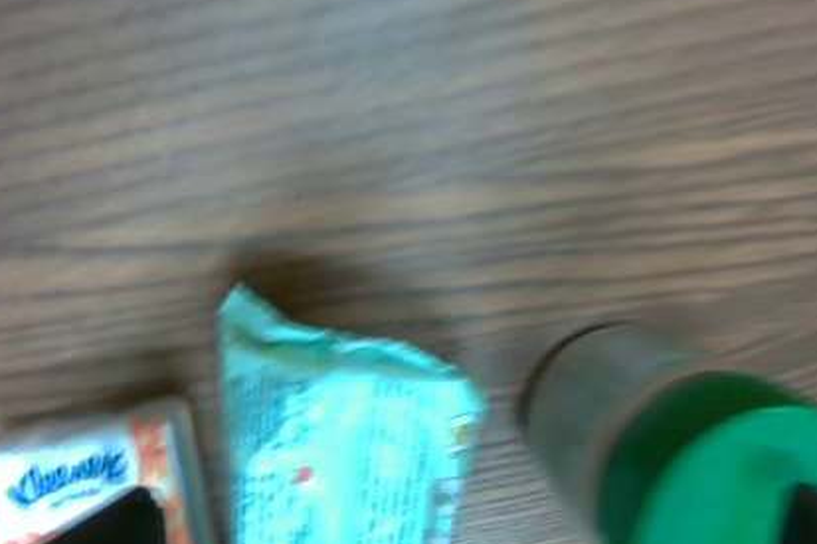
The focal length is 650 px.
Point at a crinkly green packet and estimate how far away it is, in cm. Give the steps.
Position in the image: (353, 412)
Edge pixels: (232, 468), (467, 468)
Apparent span = 467 - 232 = 235 px
Physical span ≈ 6.5 cm
Depth = focal length × physical span / apparent span = 650 × 6.5 / 235 = 18.0 cm
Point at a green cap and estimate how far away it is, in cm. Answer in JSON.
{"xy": [713, 455], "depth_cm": 13.8}
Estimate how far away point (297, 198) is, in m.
0.192
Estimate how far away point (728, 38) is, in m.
0.209
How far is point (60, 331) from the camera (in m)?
0.185
